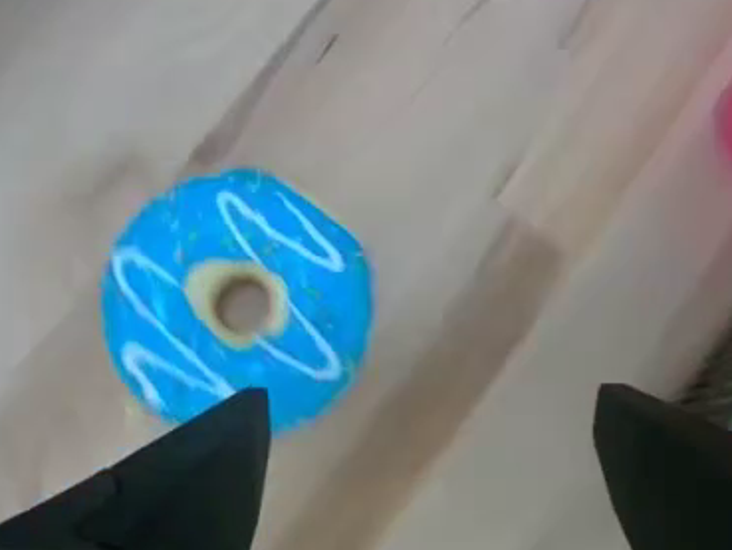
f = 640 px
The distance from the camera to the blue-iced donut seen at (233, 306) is 7.6 inches.
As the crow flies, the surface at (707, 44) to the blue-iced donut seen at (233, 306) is 8.3 inches.
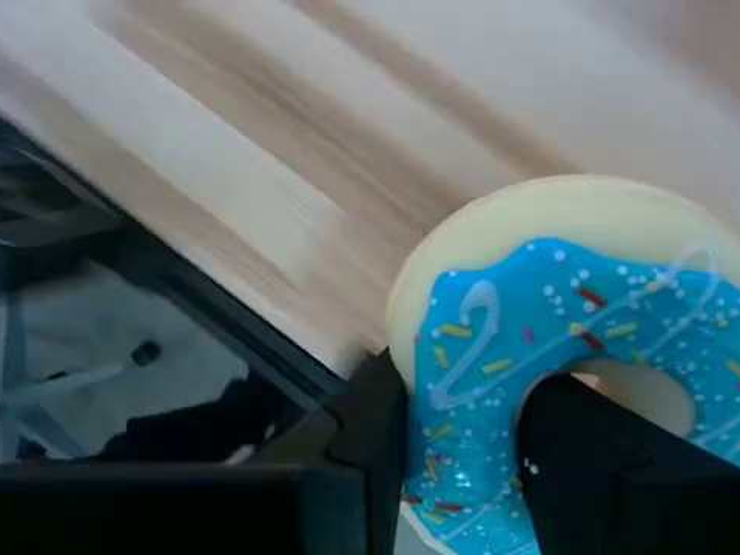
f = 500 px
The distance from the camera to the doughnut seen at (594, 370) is 3.2 inches.
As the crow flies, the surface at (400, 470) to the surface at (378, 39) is 4.9 inches.
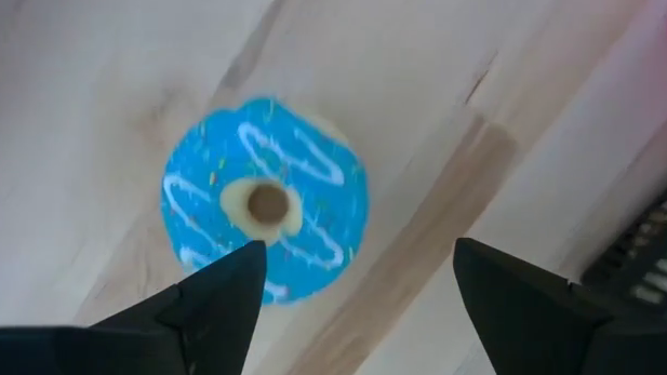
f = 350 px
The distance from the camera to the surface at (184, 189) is 5.0 inches.
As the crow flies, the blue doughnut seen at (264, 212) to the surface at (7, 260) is 5.0 inches.
